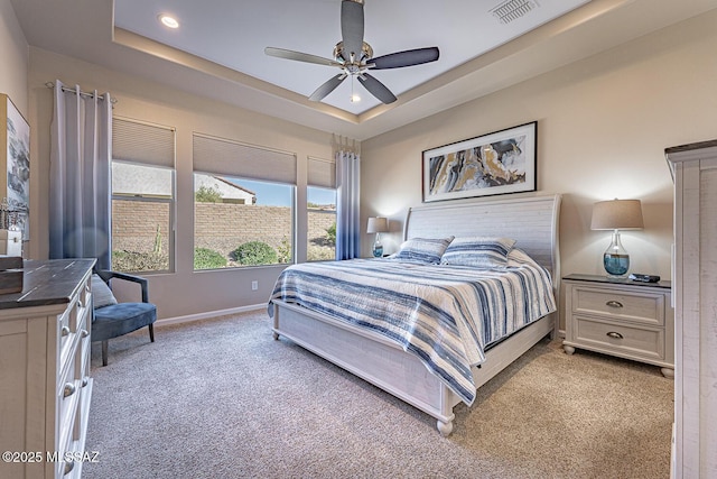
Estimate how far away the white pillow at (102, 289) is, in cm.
290.9
